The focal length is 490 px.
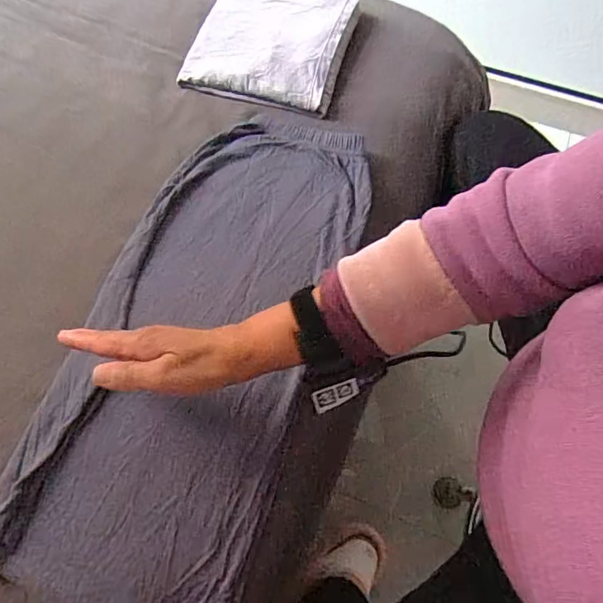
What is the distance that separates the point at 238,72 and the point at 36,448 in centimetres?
47.0

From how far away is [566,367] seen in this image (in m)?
0.29

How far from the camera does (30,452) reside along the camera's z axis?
448 mm

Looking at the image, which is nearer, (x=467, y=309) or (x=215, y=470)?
(x=467, y=309)

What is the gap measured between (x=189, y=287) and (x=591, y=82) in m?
1.02

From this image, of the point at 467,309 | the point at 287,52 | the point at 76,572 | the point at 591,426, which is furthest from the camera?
the point at 287,52

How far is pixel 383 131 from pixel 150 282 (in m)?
0.33

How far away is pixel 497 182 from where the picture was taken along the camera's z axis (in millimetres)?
333

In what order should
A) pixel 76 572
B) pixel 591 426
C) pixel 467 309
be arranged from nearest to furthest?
1. pixel 591 426
2. pixel 467 309
3. pixel 76 572

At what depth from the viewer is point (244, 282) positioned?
0.52 meters

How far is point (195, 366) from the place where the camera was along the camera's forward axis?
36.1 centimetres

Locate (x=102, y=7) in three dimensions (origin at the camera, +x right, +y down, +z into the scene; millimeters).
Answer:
(-273, -403, 636)

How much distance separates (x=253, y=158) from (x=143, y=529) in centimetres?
39.4

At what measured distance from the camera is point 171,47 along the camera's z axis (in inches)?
24.79

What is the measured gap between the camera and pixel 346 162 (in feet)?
1.83

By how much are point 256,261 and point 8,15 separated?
0.54 metres

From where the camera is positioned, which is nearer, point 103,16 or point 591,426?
point 591,426

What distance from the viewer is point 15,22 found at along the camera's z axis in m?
0.65

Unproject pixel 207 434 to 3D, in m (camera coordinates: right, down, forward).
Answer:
(-0.087, 0.120, 0.464)

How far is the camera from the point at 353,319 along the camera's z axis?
35.3 cm

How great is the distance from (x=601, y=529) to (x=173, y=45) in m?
0.67

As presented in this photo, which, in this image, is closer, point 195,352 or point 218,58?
point 195,352

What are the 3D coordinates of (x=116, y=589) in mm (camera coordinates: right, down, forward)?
(-152, 233, 421)
